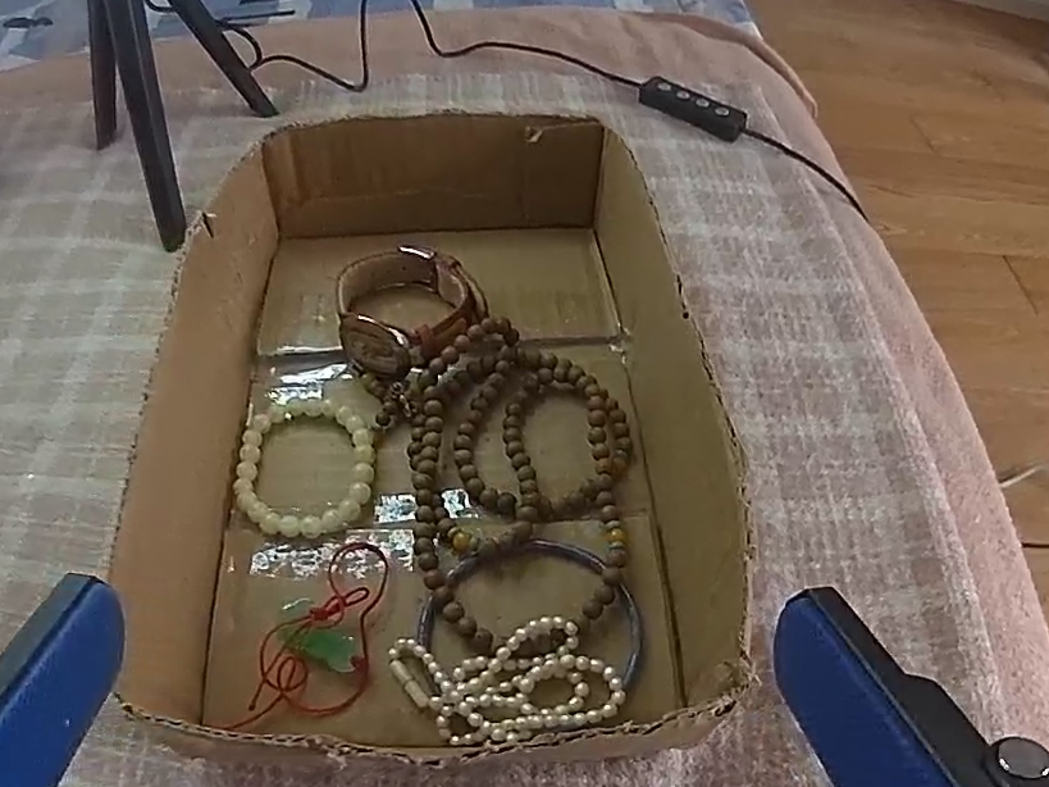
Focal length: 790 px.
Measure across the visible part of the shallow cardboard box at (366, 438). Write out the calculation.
True span ≈ 18.3 cm
Endpoints: (138, 441), (733, 435)
Apparent span = √((733 - 138)² + (441 - 435)²) = 595 px
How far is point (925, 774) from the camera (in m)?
0.06
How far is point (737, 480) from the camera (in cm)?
21.0
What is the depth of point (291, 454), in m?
0.30
